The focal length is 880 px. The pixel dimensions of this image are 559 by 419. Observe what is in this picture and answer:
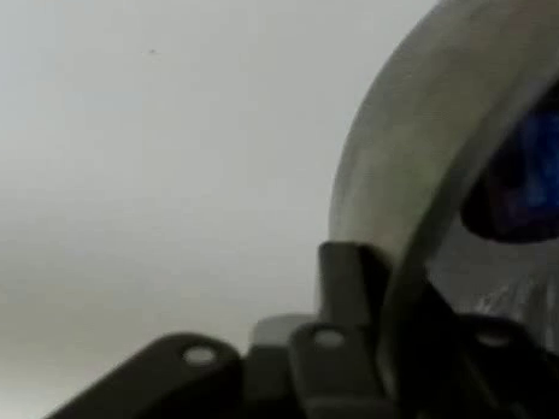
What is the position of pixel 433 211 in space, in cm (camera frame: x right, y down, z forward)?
(2.4, 0.0, 14.0)

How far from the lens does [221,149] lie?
10.00 inches

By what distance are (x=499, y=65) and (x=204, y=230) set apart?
13.9cm

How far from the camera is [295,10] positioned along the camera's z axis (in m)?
0.240

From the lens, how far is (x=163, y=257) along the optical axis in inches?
10.45

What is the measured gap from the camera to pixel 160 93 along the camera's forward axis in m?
0.243

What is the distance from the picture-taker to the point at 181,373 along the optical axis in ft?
0.378

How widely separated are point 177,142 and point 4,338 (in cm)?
8.3

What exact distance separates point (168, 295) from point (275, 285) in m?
0.034

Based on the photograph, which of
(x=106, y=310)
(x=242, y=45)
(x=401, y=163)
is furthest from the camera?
(x=106, y=310)

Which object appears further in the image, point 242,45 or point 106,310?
point 106,310

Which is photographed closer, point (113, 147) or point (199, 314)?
point (113, 147)

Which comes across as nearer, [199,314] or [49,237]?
[49,237]

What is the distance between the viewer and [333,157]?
262 mm

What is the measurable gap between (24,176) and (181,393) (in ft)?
0.494

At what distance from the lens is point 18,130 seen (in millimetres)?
240

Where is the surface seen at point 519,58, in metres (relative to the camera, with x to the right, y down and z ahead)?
(0.036, -0.023, 0.138)

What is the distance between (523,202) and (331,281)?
0.049 metres

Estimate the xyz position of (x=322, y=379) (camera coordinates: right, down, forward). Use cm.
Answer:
(0.5, 2.2, 11.6)

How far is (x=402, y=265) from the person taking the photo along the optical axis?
143mm

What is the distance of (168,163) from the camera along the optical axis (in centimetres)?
25.2

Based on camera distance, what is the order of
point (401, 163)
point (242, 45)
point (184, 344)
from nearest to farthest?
1. point (184, 344)
2. point (401, 163)
3. point (242, 45)

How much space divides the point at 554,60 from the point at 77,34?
13.9 centimetres
